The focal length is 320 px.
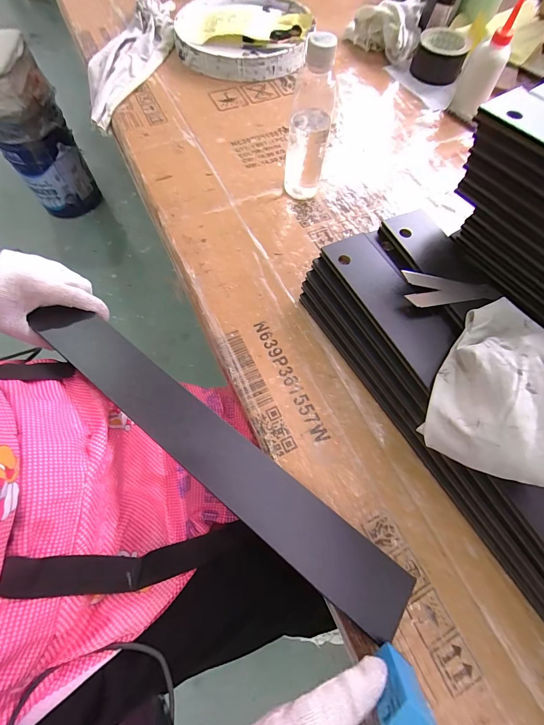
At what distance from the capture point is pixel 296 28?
1.902ft

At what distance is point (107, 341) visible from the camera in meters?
0.37

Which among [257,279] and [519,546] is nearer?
[519,546]

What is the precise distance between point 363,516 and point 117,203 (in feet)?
5.47

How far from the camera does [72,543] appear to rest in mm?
276

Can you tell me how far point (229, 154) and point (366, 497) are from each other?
1.795 ft

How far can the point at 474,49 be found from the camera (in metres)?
0.54

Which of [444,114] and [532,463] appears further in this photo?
[444,114]

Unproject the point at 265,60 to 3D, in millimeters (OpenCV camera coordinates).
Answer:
(-10, -525, 549)

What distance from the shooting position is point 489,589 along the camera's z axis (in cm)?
28.8

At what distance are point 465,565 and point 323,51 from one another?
20.89 inches

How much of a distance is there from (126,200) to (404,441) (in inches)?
63.66

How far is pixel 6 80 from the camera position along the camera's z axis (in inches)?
35.20

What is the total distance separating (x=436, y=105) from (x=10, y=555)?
85.7 centimetres

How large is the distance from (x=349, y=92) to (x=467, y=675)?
84.8 cm

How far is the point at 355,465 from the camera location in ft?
1.09

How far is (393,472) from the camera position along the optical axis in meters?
0.33

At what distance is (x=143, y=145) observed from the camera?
1.733ft

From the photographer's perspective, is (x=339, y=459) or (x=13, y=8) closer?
(x=339, y=459)

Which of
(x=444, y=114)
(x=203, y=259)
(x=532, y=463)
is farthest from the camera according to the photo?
(x=444, y=114)

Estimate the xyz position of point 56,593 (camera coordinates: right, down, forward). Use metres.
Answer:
(-0.180, 0.193, 0.263)

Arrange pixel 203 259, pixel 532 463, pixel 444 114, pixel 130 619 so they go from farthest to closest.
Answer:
pixel 444 114
pixel 203 259
pixel 130 619
pixel 532 463

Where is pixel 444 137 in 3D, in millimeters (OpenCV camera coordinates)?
(303, -395, 555)
